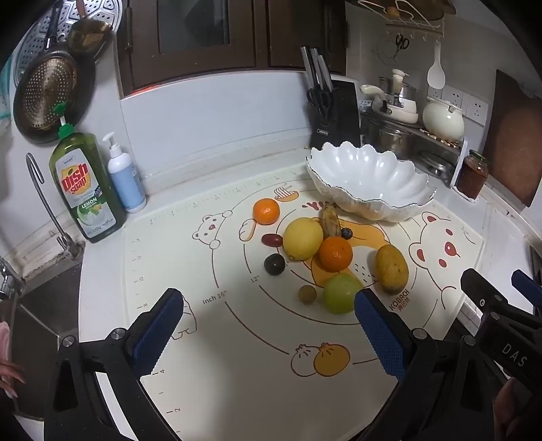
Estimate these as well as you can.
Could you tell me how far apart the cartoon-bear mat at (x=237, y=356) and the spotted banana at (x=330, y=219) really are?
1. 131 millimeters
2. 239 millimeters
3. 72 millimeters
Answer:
2.
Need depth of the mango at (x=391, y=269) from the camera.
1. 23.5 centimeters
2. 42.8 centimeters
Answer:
1.
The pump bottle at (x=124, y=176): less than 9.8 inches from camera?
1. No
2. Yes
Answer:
1.
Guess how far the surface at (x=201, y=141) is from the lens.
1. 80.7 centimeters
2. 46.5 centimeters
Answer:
2.
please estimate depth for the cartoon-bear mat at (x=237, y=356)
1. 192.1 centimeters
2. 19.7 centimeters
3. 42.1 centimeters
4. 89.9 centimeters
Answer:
2.
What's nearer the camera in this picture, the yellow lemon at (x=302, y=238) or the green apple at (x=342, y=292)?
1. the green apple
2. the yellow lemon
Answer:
1.
